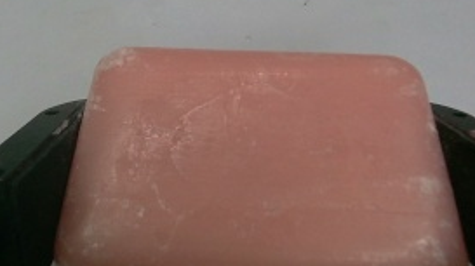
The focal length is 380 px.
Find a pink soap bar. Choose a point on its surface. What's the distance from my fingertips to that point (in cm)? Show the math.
Where the fingertips would meet: pixel (244, 124), depth ≈ 11.4 cm
Pink soap bar: pixel (260, 188), depth ≈ 6.8 cm
Forward = object depth - fingertip depth = 6.8 - 11.4 = -4.6 cm
Right of the fingertips ≈ -0.1 cm
Down from the fingertips ≈ 0.9 cm
Straight-line distance = √(forward² + right² + down²) = √((-4.6)² + (-0.1)² + 0.9²) = 4.7 cm
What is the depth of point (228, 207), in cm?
6.6
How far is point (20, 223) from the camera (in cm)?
6.4
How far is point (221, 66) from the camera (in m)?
0.08
